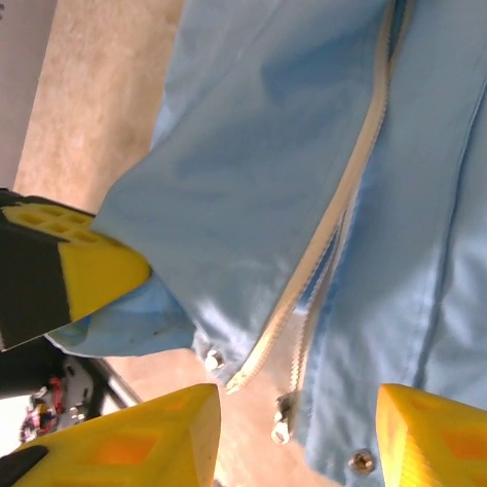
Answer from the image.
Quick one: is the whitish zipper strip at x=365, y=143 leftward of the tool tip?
No.
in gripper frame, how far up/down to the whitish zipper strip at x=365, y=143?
Up: 0.037 metres.
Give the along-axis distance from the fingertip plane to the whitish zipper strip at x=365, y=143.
Roughly 0.113 metres.
